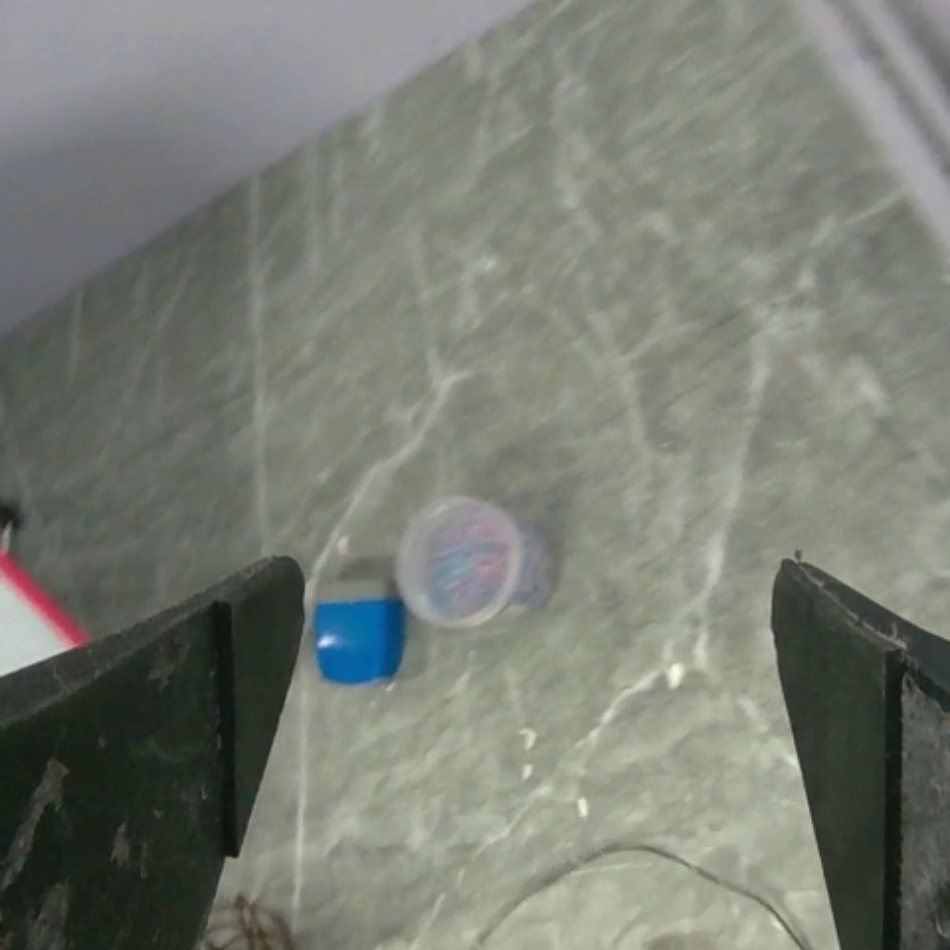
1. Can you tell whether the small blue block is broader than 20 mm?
Yes.
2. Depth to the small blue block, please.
Around 434 mm.
